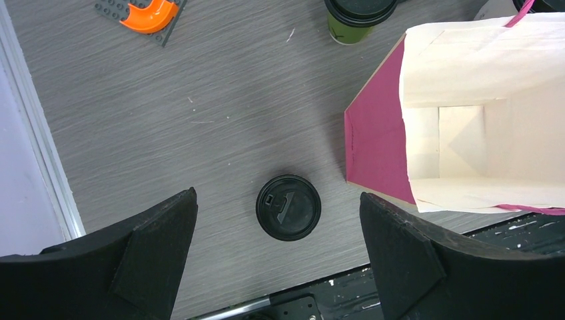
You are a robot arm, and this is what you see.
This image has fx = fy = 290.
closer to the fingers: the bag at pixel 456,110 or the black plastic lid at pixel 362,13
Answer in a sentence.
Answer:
Of the bag and the black plastic lid at pixel 362,13, the fingers are closer to the black plastic lid.
